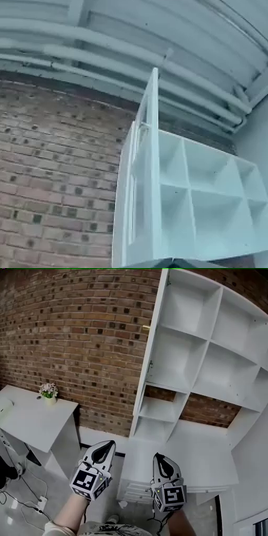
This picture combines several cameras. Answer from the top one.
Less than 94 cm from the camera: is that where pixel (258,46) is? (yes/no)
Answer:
No
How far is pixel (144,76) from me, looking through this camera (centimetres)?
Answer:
It's roughly 131.1 cm from the lens.
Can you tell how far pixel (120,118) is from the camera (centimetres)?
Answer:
131.7 cm or so.
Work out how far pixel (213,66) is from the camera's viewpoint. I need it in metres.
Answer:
Pixel (213,66) sits about 1.531 m away.
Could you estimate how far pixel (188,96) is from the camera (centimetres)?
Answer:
136.6 cm from the camera.
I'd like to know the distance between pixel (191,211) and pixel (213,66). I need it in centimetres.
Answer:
I'd say 152.1 cm.
